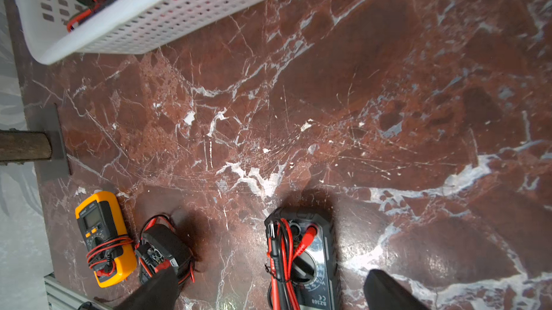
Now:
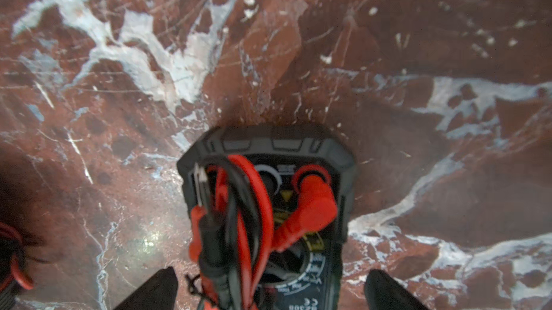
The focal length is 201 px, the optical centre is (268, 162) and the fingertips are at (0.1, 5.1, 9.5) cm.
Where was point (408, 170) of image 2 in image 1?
[372, 231]
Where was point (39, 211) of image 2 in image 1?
[203, 242]
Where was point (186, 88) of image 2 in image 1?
[269, 191]
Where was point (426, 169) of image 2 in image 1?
[381, 230]
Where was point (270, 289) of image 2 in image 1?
[302, 287]
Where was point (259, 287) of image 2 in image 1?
[296, 284]
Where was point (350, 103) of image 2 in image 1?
[335, 198]
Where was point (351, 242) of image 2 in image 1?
[352, 274]
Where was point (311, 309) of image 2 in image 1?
[323, 303]
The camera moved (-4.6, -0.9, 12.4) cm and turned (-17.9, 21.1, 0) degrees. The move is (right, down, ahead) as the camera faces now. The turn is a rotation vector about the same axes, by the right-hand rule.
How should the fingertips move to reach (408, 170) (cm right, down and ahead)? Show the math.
Same point in image 1: (372, 231)
Lens distortion: small
With the camera's turn undone = (372, 231) rotated by (17.9, -21.1, 0) degrees = (287, 162)
Shift in x = 287 - 408 = -121 px
Pixels from centre = 287 - 268 = 19 px
Depth = (focal length * move right - pixels from centre * move ahead) / shift = (201 * (-4.6) - 19 * 12.4) / (-121) = (-924.6 - 235.6) / (-121) = -1160.2 / (-121) = 9.6 cm
Right of the camera = (x - centre x) * depth / focal length = (408 - 268) * 9.6 / 201 = 6.7 cm
Down from the camera = (y - centre y) * depth / focal length = (170 - 162) * 9.6 / 201 = 0.4 cm
Offset = (right, down, depth) - fingertips = (6.7, 0.4, 9.6) - (0.1, 5.1, 9.5) = (6.6, -4.7, 0.1) cm
Would the fingertips close on that exact spot? no
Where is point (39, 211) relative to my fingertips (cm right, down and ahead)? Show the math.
Same point in image 1: (203, 242)
Lens distortion: small
With the camera's turn undone = (203, 242) rotated by (17.9, -21.1, 0) degrees = (115, 184)
Shift in x = 115 - 39 = 76 px
Pixels from centre = 115 - 268 = -153 px
Depth = (focal length * move right - pixels from centre * move ahead) / shift = (201 * (-4.6) - (-153) * 12.4) / 76 = (-924.6 - (-1897.2)) / 76 = 972.6 / 76 = 12.8 cm
Right of the camera ~ -14.6 cm
Down from the camera ~ 2.9 cm
Offset = (right, down, depth) - fingertips = (-14.6, 2.9, 12.8) - (0.1, 5.1, 9.5) = (-14.7, -2.2, 3.3) cm
Would the fingertips close on that exact spot? no
